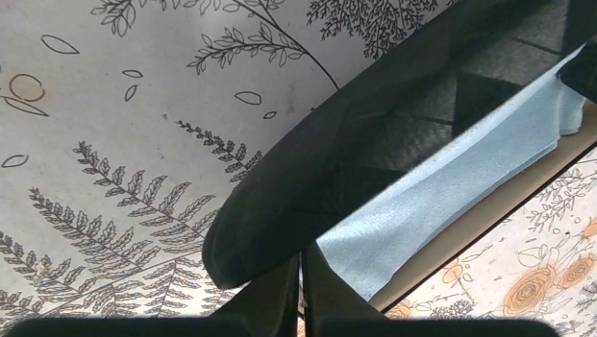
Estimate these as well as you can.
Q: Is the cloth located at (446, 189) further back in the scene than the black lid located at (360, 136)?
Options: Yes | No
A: Yes
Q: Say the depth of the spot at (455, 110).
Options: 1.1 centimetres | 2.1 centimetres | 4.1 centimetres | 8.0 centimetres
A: 8.0 centimetres
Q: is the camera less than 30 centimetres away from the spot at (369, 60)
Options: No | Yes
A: Yes
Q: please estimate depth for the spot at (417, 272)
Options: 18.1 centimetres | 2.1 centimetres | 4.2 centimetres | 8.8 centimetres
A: 18.1 centimetres
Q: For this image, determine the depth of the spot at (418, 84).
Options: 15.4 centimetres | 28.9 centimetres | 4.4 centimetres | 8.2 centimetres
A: 8.2 centimetres
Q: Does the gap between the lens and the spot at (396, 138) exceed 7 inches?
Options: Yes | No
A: No
